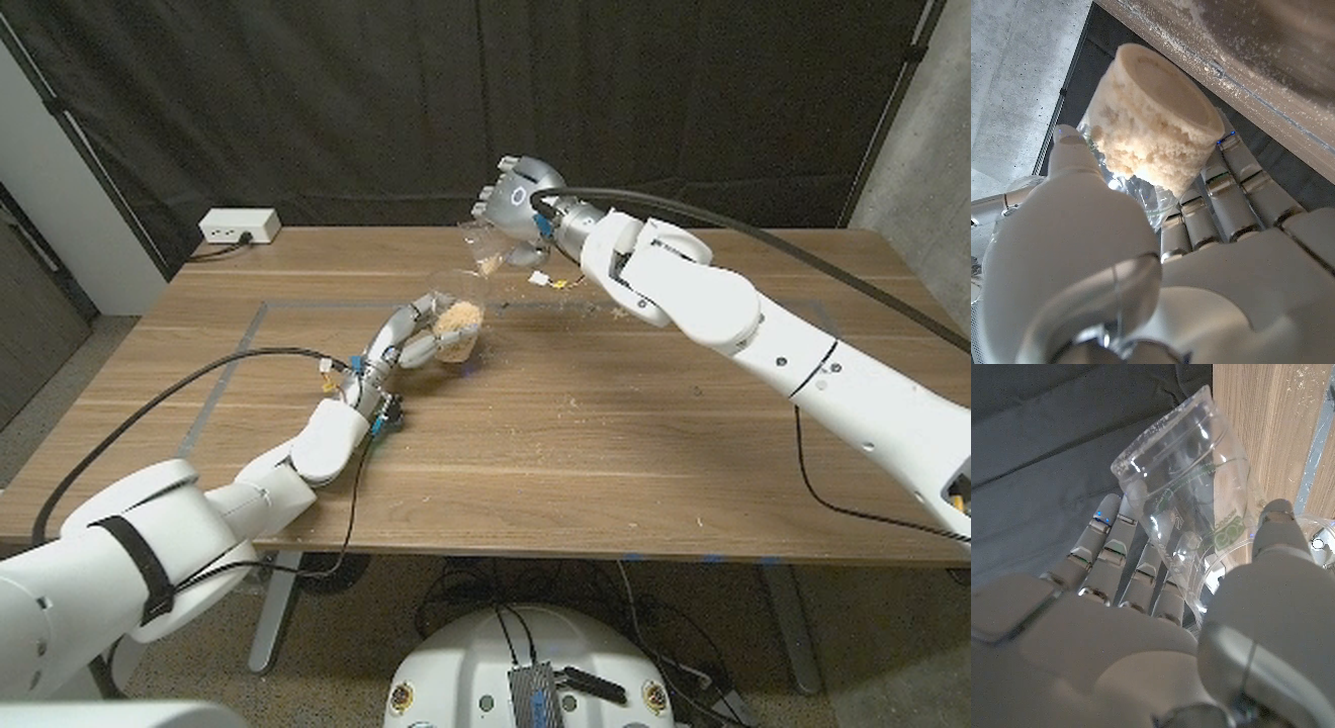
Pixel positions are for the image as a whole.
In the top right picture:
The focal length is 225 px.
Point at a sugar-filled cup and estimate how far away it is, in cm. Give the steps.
Pixel: (1152, 119)
Endpoints: (1095, 92), (1198, 173)
Apparent size = √((1198 − 1095)² + (173 − 92)²) = 131 px
Actual size ≈ 5.9 cm
Distance = focal length × actual size ÷ apparent size = 225 × 5.9 ÷ 131 = 10.1 cm
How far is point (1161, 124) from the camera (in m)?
0.095
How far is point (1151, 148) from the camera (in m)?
0.099
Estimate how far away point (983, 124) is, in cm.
70.1
